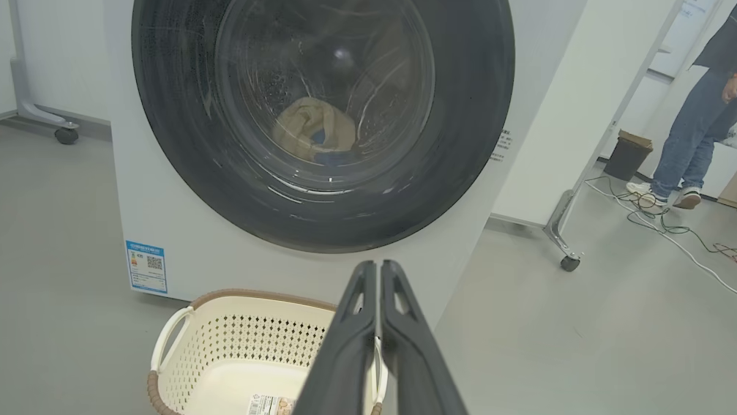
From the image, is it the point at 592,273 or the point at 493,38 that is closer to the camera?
the point at 493,38

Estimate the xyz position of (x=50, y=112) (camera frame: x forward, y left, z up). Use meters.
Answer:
(1.121, 1.015, 0.304)

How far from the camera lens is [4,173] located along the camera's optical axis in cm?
91.2

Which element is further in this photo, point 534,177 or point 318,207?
point 534,177

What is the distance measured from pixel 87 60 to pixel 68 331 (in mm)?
853

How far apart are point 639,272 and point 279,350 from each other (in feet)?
4.695

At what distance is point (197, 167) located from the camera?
1.647ft

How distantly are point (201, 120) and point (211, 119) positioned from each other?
0.041 feet

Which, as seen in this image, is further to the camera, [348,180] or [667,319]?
[667,319]

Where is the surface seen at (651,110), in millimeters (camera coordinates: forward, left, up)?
(3269, -2696, 921)

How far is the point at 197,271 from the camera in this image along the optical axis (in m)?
0.616

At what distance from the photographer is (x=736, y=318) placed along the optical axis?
120.1 cm

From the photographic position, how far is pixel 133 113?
0.493 m

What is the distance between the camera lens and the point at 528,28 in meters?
0.432

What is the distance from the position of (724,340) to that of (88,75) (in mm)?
2126

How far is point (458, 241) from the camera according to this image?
1.881 ft

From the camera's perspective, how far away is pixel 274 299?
56.2 centimetres

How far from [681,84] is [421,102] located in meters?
3.838

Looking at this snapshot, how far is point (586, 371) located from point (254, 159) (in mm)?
833

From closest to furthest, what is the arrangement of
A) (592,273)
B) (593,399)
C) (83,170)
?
(593,399), (83,170), (592,273)

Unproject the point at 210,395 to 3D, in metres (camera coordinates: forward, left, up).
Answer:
(0.522, 0.237, -0.283)

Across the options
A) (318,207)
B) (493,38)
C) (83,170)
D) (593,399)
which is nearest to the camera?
(493,38)

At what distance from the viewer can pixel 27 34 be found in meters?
1.000
